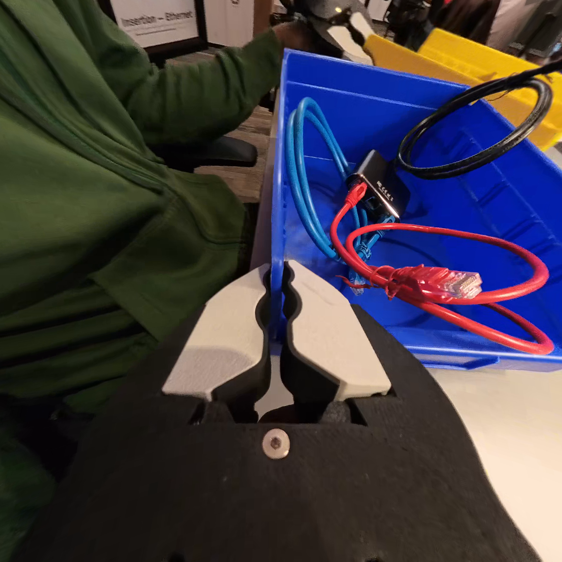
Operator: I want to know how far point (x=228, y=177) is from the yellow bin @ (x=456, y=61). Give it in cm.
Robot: About 138.1 cm.
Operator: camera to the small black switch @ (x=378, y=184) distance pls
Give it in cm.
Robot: Close to 24.8 cm.
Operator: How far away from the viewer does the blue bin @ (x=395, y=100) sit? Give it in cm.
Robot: Depth: 27.3 cm.
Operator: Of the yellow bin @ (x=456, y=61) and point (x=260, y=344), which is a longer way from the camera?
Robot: The yellow bin @ (x=456, y=61) is further away.
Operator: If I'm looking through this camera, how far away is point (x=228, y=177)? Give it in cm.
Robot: Around 161.2 cm.
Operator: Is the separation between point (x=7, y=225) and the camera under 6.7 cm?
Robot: no
